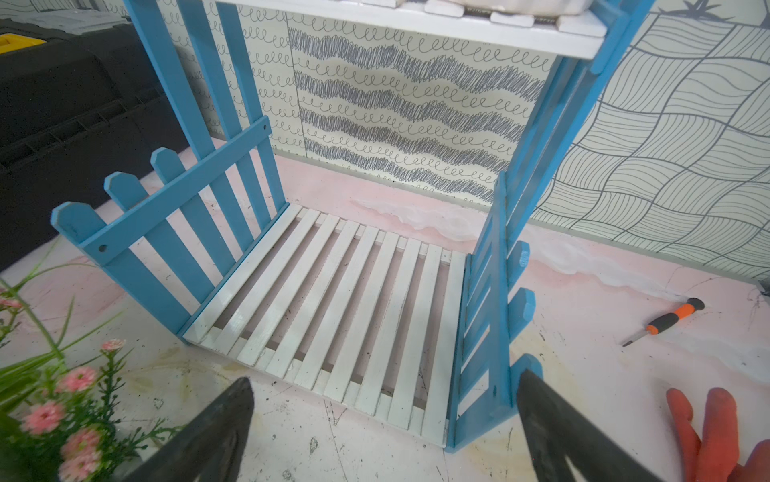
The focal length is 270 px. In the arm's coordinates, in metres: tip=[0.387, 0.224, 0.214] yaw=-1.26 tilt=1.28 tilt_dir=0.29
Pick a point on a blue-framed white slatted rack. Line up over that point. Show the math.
Blue-framed white slatted rack: at (306, 242)
Where the gripper would land: (366, 478)
Error right in the image ≈ -0.093 m
Error up in the image ≈ 0.230 m
Image right, in the arm's axes = (cos(yaw), sin(yaw)) = (cos(-1.26), sin(-1.26)) = (0.306, -0.952)
Image up, in the arm's axes = (-sin(yaw), cos(yaw)) = (0.952, 0.306)
Move = error right * image right + error up * image up = -0.093 * (0.306, -0.952) + 0.230 * (0.952, 0.306) = (0.191, 0.159) m
Goal = tip + move = (0.387, 0.224) + (0.191, 0.159) = (0.578, 0.383) m
Length of the move = sqrt(0.191^2 + 0.159^2) = 0.249 m
Already lined up (within 0.02 m)? 0.249 >= 0.02, so no
